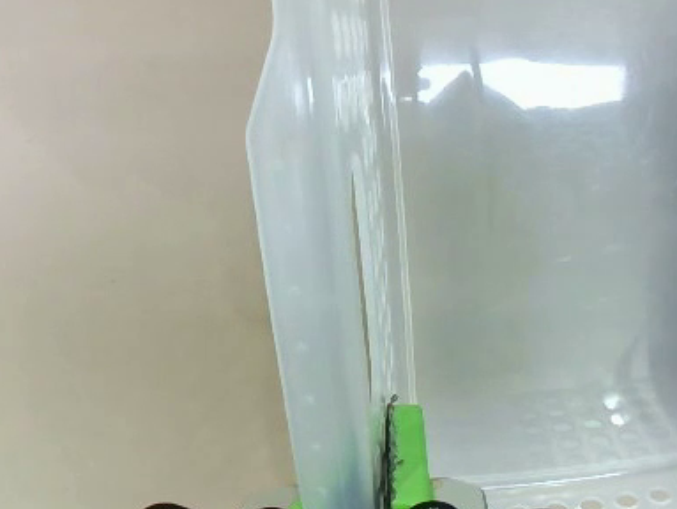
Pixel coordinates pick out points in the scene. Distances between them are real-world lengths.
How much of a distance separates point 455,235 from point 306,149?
97 millimetres

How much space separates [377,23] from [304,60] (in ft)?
0.27

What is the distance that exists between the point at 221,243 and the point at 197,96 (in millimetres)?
44

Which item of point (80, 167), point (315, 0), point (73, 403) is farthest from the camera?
point (73, 403)

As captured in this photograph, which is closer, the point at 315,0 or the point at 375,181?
the point at 315,0

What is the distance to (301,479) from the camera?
10.6 cm

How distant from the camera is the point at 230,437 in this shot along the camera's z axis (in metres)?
0.21

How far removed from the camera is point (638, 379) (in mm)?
189

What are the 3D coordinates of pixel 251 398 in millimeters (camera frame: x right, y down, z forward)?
(-29, 48, 207)

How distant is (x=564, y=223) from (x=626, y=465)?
0.303 ft

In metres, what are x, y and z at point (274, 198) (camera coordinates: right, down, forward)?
(-0.009, -0.008, 0.092)

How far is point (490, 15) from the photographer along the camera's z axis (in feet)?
0.53

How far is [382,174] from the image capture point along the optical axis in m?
0.18

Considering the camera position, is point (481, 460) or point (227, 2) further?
point (481, 460)

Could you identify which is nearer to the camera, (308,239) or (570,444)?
(308,239)

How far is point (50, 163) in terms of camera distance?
0.622 feet

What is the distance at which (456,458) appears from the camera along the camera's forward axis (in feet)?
0.67

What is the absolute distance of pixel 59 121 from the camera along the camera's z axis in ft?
0.61

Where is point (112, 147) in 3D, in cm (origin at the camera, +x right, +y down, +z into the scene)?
(-6.9, -3.3, 18.6)

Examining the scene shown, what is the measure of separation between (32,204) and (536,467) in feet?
0.62

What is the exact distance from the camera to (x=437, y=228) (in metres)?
0.18

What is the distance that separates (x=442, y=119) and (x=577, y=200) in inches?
1.78

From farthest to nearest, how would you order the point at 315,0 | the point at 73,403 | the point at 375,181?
the point at 73,403, the point at 375,181, the point at 315,0
